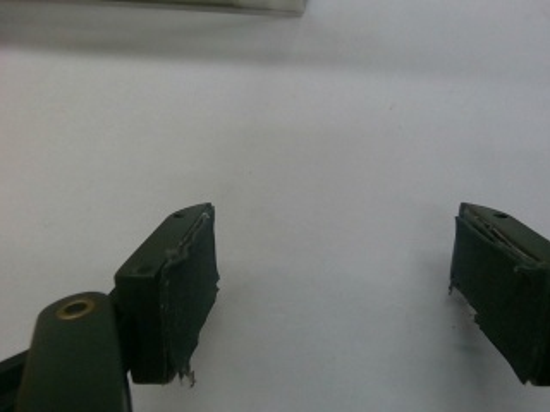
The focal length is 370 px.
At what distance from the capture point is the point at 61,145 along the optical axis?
0.535 feet

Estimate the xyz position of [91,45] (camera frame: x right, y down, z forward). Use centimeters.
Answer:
(-9.2, -8.2, 19.5)

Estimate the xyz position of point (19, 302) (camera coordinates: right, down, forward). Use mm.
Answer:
(-82, 31, 126)

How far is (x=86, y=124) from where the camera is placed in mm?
168

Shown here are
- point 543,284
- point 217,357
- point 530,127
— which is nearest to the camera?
point 543,284

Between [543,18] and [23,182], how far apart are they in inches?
9.99

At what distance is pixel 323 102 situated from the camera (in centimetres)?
16.2

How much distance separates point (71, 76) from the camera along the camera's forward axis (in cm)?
18.5

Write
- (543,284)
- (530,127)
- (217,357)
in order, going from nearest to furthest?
1. (543,284)
2. (217,357)
3. (530,127)

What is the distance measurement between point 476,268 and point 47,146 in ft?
0.550

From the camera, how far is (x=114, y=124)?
16.7 centimetres

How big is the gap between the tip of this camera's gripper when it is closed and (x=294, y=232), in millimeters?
24

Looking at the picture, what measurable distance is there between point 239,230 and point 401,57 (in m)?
0.114

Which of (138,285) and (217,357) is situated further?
(217,357)

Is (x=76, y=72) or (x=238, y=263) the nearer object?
(x=238, y=263)

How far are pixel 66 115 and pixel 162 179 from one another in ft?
0.200

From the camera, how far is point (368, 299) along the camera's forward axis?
0.119m

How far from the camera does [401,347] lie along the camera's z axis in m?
0.110

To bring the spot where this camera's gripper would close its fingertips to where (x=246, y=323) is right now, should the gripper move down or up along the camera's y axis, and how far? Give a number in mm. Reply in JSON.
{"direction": "down", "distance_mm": 31}

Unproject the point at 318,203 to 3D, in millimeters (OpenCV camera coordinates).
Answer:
(16, -1, 138)

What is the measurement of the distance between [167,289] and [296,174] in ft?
0.281

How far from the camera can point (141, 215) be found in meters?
0.135

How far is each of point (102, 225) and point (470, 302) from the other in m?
0.124

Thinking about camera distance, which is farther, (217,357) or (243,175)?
(243,175)

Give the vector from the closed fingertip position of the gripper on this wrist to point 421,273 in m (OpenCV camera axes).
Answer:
(0.028, 0.014, 0.001)

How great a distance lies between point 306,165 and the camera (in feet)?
0.480

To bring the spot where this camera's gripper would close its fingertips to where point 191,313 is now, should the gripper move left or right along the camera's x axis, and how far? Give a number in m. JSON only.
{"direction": "left", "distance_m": 0.034}
